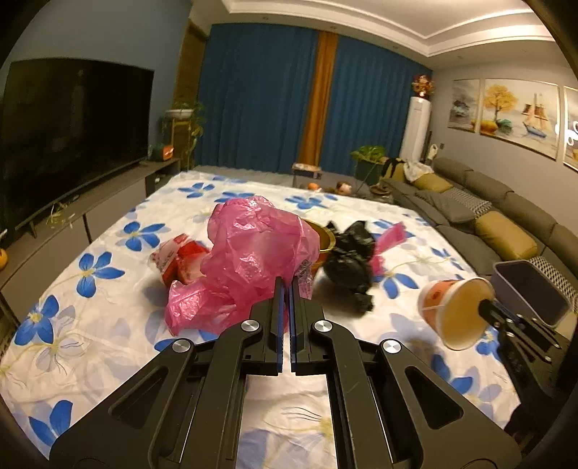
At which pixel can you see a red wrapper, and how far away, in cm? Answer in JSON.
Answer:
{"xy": [179, 261], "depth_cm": 19.1}

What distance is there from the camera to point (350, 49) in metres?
2.38

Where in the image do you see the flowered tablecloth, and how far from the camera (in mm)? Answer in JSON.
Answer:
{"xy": [108, 324], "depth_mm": 163}

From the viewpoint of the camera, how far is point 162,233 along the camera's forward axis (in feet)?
1.11

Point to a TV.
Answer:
(68, 133)

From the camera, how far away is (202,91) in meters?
2.67

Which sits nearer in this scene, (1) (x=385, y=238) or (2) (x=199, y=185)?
(1) (x=385, y=238)

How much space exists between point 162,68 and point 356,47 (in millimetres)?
2714

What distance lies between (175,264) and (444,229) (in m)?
1.76

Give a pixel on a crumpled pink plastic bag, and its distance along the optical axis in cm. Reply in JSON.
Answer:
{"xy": [252, 252], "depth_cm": 12.7}

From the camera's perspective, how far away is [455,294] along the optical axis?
14.2cm

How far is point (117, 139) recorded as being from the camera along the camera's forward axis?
117.9cm

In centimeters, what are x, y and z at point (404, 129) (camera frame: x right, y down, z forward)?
(191.3, -163.5, 294.0)

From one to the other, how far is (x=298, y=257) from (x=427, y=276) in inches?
13.33

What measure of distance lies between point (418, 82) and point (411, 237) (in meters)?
3.47

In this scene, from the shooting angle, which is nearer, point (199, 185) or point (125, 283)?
point (125, 283)

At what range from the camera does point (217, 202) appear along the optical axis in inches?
18.83

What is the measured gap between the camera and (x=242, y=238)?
0.13 metres

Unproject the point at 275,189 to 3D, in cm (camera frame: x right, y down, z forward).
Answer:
(-3.1, -11.5, 61.5)

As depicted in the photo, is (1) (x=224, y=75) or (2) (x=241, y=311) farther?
(1) (x=224, y=75)

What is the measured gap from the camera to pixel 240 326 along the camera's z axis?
0.250 ft
